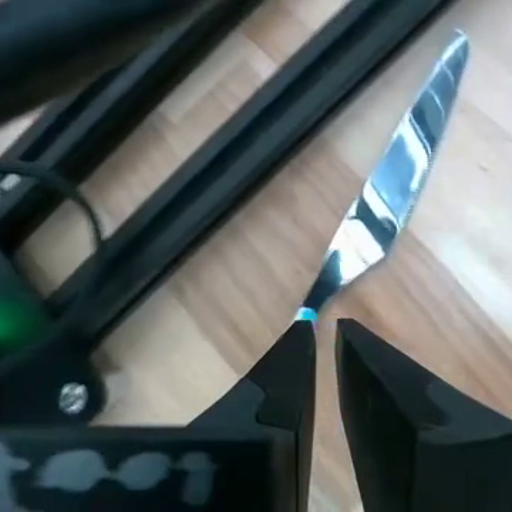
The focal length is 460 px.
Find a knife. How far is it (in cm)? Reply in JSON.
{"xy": [398, 169], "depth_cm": 16.3}
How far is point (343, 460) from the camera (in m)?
0.162
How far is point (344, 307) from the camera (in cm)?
16.5
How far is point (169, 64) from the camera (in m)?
0.174
